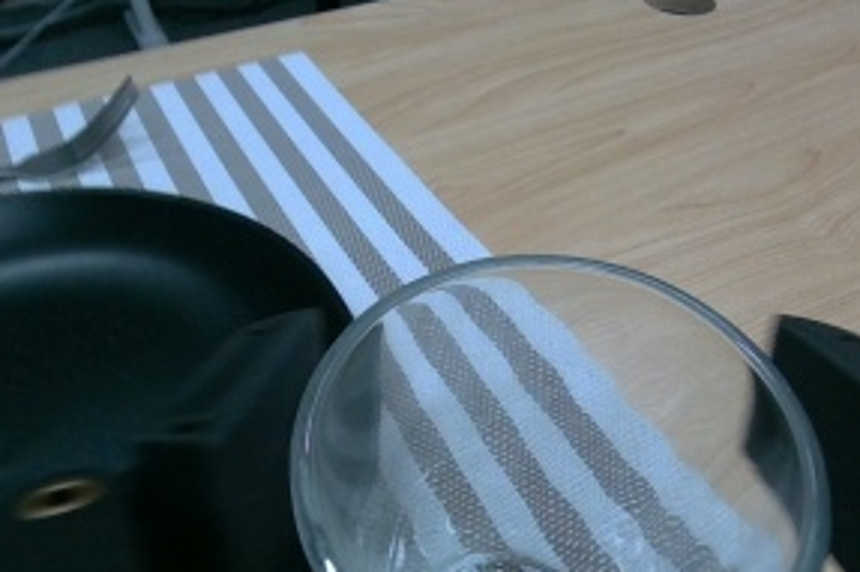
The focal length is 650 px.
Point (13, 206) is 1.0 inches above the table.
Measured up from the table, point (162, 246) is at 0.7 inches.
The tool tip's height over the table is 3.4 inches.
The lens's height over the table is 7.0 inches.
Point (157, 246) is 0.7 inches above the table.
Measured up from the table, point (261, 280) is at 0.8 inches.
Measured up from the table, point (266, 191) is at 0.0 inches.
